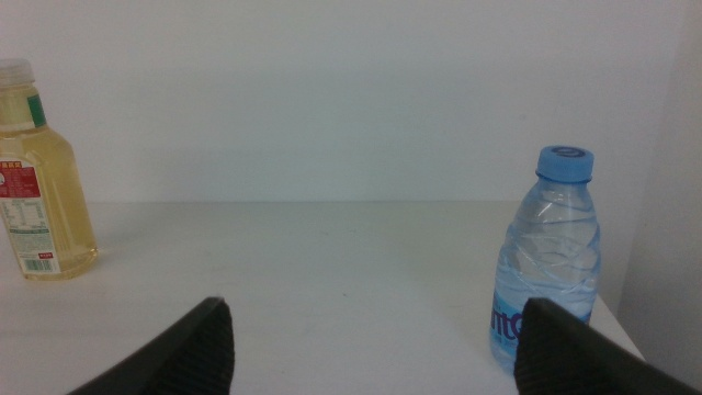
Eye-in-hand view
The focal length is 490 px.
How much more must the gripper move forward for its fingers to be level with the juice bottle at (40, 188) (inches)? 12.8 in in the pointing direction.
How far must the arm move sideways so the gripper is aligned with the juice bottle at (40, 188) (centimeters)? Probably 28.9 cm left.
